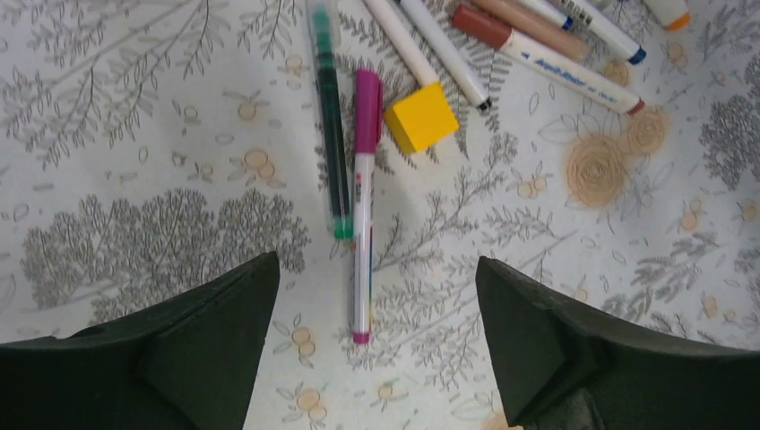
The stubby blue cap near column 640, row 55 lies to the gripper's right.
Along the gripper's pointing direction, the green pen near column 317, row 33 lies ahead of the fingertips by 0.109 metres.
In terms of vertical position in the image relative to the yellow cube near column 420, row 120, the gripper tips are further down.
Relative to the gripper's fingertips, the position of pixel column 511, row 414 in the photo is lower.
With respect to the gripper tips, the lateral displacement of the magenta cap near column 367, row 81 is 0.005 metres left.
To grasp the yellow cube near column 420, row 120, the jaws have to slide right.
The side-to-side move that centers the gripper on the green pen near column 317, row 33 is 0.030 metres left.
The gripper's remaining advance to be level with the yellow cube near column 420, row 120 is 0.072 metres.
